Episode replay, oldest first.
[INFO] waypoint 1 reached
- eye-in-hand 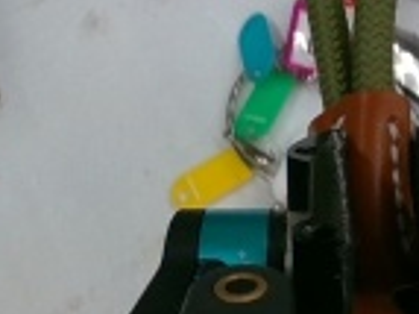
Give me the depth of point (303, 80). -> 327 mm
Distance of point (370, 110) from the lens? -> 93 mm
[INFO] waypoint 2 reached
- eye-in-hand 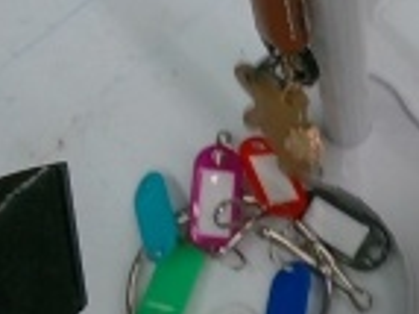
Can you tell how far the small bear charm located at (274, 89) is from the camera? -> 221 mm
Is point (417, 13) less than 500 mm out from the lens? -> yep
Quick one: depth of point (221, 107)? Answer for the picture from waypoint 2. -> 314 mm
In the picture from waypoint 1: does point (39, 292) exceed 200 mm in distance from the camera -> yep
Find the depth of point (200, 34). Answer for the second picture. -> 333 mm
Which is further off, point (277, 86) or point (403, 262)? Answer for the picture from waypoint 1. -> point (277, 86)
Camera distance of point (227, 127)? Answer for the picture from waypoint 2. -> 309 mm
